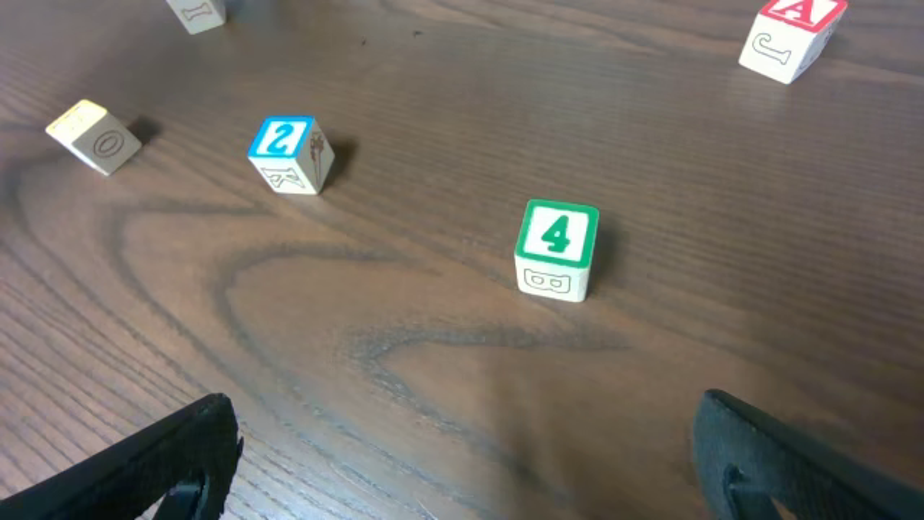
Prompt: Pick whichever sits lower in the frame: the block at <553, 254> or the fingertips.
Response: the fingertips

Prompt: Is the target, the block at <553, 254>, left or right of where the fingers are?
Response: right

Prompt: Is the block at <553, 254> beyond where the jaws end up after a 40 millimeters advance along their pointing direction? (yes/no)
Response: yes

